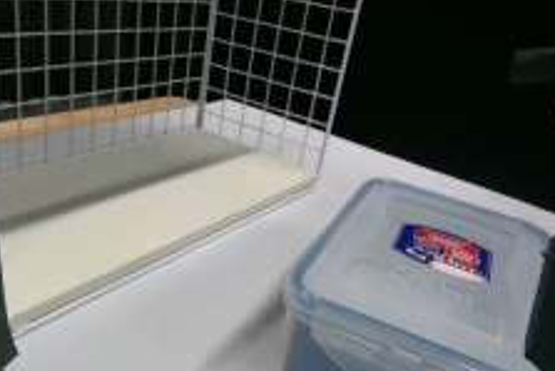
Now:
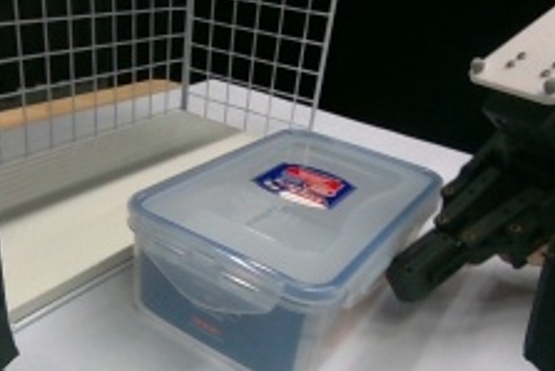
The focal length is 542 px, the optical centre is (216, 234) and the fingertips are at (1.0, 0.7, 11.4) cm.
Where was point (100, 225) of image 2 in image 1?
[117, 233]
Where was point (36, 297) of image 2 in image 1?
[52, 298]
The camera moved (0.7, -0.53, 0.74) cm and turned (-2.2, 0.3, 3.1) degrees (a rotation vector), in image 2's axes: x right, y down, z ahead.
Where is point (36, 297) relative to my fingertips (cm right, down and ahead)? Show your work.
In image 1: (52, 298)
Lens distortion: small
With the camera's turn undone = (52, 298) rotated by (2.2, -0.3, -3.1) degrees = (53, 286)
Disparity in x = 53 − 36 = 17 px
Pixels from centre = 53 − 216 = -163 px
Depth = (focal length × move right − pixels from centre × move ahead) / disparity = (542 × 0.7 − (-163) × 0.74) / 17 = (379.4 − (-120.62)) / 17 = 500.02 / 17 = 29.4 cm
Right of the camera = (x − centre x) × depth / focal length = (36 − 216) × 29.4 / 542 = -9.8 cm
Down from the camera = (y − centre y) × depth / focal length = (297 − 234) × 29.4 / 542 = 3.4 cm
From the fingertips = (right, down, depth) − fingertips = (-9.8, 3.4, 29.4) − (1.0, 0.7, 11.4) = (-10.8, 2.7, 18.0) cm
Is that point where the fingertips would close? no
